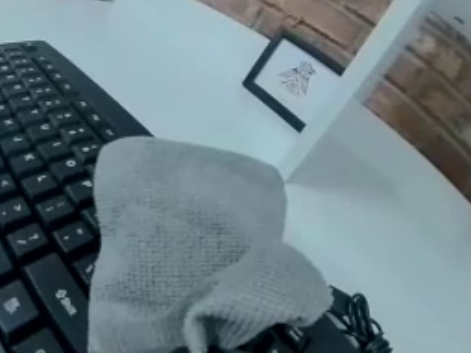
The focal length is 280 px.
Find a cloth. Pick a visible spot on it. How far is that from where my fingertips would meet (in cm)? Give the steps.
Where the fingertips would meet: at (187, 346), depth ≈ 10.7 cm
Cloth: at (198, 268), depth ≈ 12.1 cm
Forward = object depth - fingertip depth = 12.1 - 10.7 = 1.4 cm
Right of the fingertips ≈ 0.4 cm
Down from the fingertips ≈ -2.9 cm
Total distance = sqrt(forward^2 + right^2 + down^2) = sqrt(1.4^2 + 0.4^2 + (-2.9)^2) = 3.2 cm
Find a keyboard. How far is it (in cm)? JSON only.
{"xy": [10, 126], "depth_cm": 15.7}
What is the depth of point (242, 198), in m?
0.13
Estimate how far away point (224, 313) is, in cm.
10.8
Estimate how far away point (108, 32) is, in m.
0.38
